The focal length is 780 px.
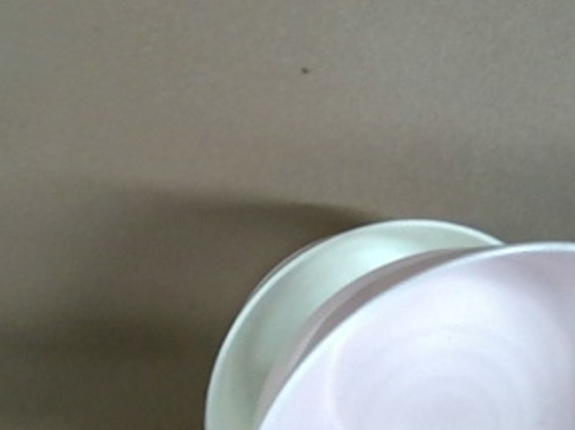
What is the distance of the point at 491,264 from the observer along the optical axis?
185 millimetres

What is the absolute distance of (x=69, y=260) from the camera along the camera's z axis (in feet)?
0.814

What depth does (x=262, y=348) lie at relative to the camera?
25.4 cm

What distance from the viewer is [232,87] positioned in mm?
250

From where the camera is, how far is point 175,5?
0.244m

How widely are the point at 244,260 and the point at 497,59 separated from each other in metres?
0.108

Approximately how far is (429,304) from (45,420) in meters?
0.140

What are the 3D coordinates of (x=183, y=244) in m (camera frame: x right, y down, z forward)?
(-0.034, 0.010, 0.254)

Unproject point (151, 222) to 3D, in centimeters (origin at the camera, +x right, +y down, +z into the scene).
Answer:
(-4.4, 0.3, 25.1)

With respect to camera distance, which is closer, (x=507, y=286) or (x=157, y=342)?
(x=507, y=286)

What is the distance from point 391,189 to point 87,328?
110 millimetres

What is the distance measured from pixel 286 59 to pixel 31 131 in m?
0.083

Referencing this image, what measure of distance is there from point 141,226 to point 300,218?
0.052 meters

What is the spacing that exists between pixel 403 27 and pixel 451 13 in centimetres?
1.7

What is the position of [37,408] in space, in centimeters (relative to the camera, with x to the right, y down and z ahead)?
(-8.2, 6.4, 25.2)

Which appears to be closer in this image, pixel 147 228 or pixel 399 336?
pixel 399 336

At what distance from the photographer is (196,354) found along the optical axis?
0.850 feet

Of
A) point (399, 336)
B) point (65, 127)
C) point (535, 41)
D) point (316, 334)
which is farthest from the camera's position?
point (535, 41)

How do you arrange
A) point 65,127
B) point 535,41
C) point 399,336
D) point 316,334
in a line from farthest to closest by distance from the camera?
1. point 535,41
2. point 65,127
3. point 399,336
4. point 316,334

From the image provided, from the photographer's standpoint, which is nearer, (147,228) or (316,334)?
(316,334)

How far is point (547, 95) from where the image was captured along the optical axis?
0.268 meters

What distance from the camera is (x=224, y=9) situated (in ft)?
0.809

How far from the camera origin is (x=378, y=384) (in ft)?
0.618
